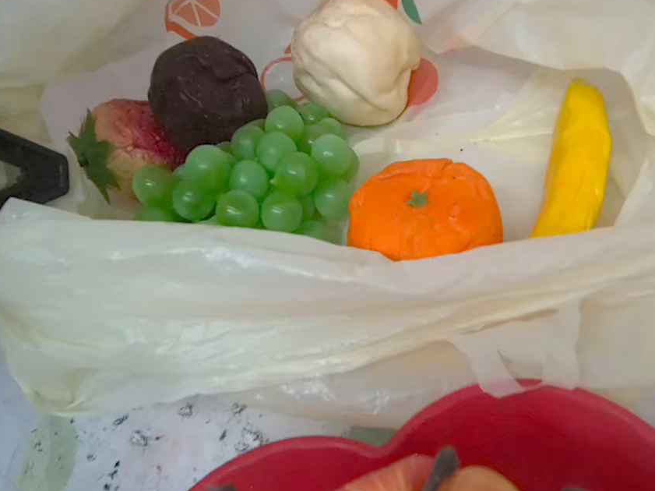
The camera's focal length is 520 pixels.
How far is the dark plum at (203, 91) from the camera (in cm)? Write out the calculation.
Real size ≈ 5.4 cm
Opposite edges: (153, 112), (255, 70)
Size in the image = sqrt((255 - 153)^2 + (112 - 70)^2) = 110 px
Distance from the camera = focal length * real size / size in the image = 520 * 5.4 / 110 = 25.5 cm
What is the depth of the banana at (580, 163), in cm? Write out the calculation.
Real size ≈ 2.6 cm
Opposite edges: (549, 156), (609, 170)
Size in the image = sqrt((609 - 549)^2 + (170 - 156)^2) = 62 px
Distance from the camera = focal length * real size / size in the image = 520 * 2.6 / 62 = 21.8 cm
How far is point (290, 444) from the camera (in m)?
0.152
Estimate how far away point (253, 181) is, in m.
0.232
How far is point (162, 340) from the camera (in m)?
0.160
